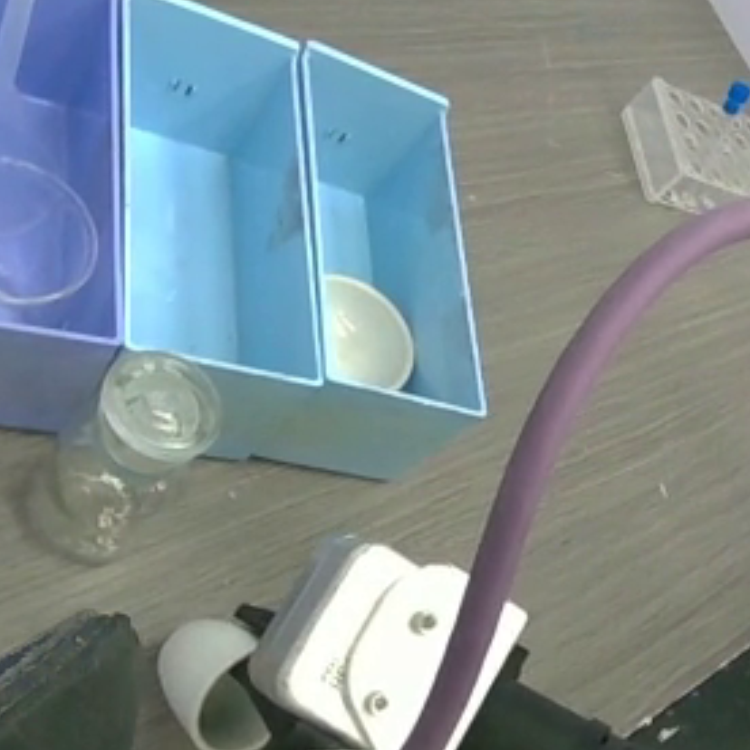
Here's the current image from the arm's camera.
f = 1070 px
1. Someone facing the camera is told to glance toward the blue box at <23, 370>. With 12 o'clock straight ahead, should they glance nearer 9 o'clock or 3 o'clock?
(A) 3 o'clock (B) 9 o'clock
(A)
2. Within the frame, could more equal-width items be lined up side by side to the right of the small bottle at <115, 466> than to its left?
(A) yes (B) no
(A)
